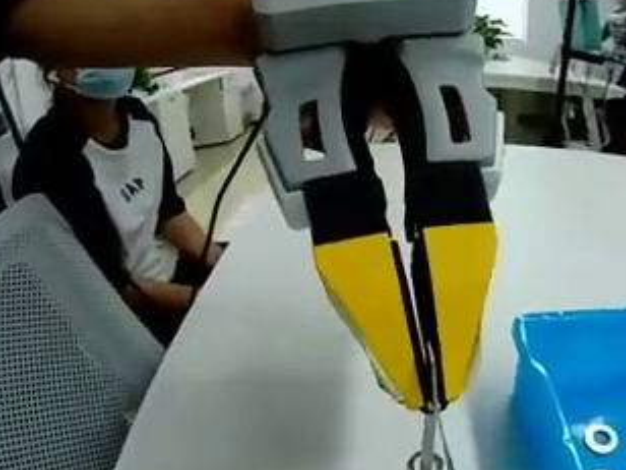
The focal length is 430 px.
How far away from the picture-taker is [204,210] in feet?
8.804

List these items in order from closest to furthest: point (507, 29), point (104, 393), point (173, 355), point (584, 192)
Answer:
point (104, 393) → point (173, 355) → point (584, 192) → point (507, 29)

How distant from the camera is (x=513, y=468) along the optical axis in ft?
0.569

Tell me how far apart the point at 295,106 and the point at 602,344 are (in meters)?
0.205

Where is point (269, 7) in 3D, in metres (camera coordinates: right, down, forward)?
(-0.020, -0.079, 0.134)

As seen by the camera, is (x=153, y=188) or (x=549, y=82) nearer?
(x=153, y=188)

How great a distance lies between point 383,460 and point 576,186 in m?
0.474

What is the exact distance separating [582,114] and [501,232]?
2.072 m

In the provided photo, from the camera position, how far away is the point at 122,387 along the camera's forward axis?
11.09 inches

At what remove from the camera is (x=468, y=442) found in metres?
0.194

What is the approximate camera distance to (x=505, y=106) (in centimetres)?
269.6

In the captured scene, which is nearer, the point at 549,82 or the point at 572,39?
the point at 572,39

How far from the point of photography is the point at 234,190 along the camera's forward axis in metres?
2.906

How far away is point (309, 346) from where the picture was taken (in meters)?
0.286

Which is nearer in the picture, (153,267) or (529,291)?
(529,291)

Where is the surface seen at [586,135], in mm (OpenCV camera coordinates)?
(1421, -628, 1975)

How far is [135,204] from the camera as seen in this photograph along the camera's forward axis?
2.541ft

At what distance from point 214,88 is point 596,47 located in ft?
10.684

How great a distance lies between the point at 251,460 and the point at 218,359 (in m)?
0.093

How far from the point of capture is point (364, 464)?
195 millimetres

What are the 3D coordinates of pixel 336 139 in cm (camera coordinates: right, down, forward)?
(0.6, -3.0, 13.2)

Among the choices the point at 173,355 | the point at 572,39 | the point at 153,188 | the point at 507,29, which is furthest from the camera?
the point at 507,29

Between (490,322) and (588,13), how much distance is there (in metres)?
1.783
